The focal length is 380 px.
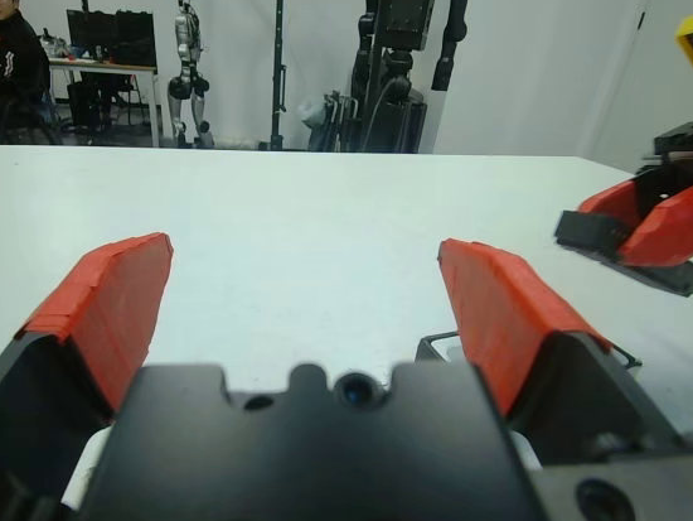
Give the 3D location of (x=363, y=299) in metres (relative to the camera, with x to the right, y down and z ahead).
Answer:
(0.012, 0.029, 0.284)

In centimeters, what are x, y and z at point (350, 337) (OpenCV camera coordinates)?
(0.3, 4.8, 23.7)

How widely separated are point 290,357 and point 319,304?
6.4 centimetres

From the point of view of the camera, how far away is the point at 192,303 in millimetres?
241

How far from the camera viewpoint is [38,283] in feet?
0.761

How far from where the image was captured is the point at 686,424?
0.704ft

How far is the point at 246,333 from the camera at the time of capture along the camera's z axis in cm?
22.2

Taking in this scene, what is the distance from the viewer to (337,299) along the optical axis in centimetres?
27.8

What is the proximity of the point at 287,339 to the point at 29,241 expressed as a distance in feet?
0.771

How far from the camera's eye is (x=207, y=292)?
0.846ft

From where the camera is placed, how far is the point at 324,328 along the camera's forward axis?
0.242 meters

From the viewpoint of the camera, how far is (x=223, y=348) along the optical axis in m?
0.206

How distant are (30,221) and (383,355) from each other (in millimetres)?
330

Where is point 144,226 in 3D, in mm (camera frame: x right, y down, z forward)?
(-190, -32, 343)

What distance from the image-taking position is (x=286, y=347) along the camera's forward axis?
0.713ft
